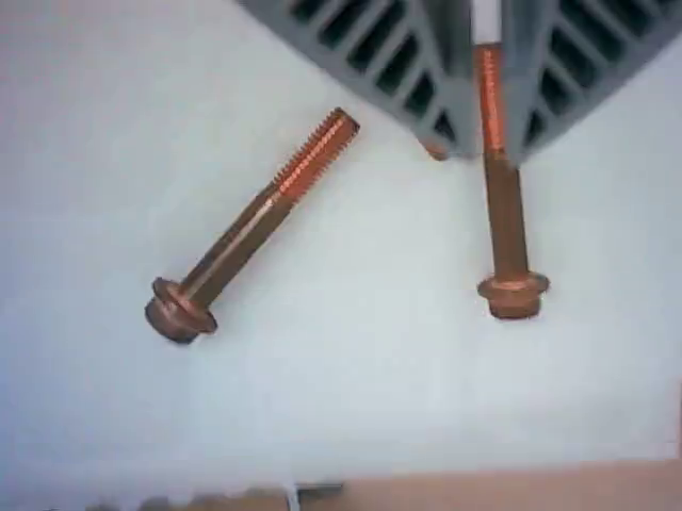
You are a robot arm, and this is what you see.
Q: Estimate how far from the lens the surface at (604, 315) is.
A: 25.9 centimeters
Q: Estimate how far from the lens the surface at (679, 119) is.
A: 28.6 centimeters
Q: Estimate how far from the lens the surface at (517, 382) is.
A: 25.4 centimeters
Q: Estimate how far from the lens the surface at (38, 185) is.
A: 30.7 centimeters
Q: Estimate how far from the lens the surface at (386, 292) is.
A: 27.2 centimeters
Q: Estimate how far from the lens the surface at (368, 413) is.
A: 25.6 centimeters
